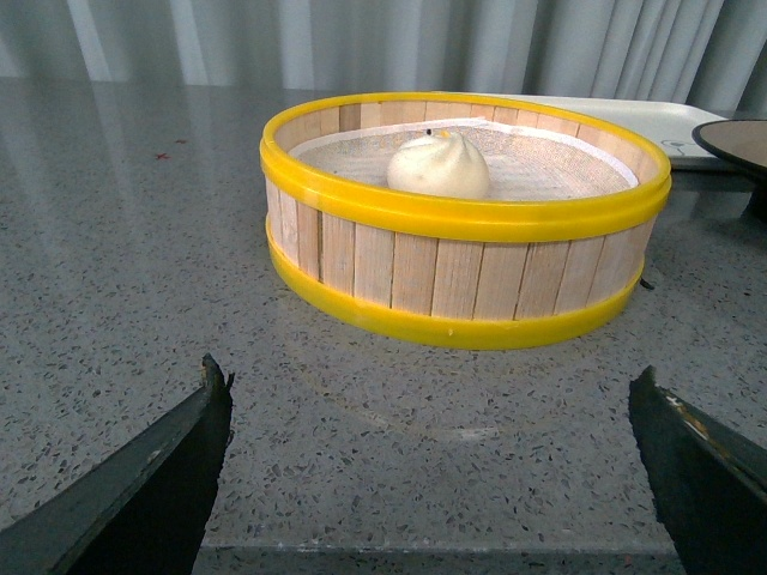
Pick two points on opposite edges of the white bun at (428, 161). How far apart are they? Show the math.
Actual size: about 5.3 cm
Edges: (392, 157), (488, 168)
Size in the image = sqrt((488 - 392)^2 + (168 - 157)^2) = 97 px
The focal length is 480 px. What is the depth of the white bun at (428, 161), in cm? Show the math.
Depth = focal length * actual size / size in the image = 480 * 5.3 / 97 = 26.2 cm
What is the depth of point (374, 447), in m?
0.161
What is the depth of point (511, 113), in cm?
35.0
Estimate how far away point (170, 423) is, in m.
0.081
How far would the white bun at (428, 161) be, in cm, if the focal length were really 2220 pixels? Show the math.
Depth = focal length * actual size / size in the image = 2220 * 5.3 / 97 = 121.3 cm
